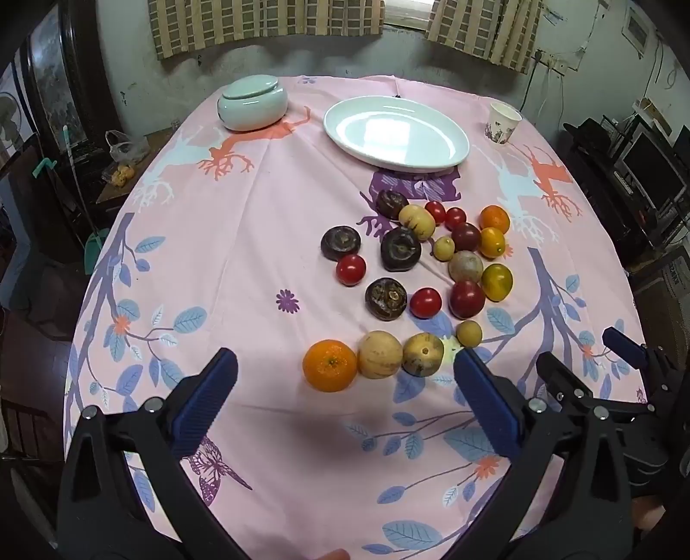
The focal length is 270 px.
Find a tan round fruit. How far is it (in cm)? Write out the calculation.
Location: (379, 356)
Endpoints: (358, 354), (403, 354)
Span in pixels = 403 − 358 = 45 px
Physical span ≈ 3.8 cm
Distance = focal length × physical span ÷ span in pixels = 270 × 3.8 ÷ 45 = 22.8 cm
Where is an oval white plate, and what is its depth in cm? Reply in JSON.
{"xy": [389, 133], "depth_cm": 42.7}
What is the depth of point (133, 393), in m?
0.20
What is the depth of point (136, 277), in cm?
25.6
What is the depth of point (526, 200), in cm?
37.1
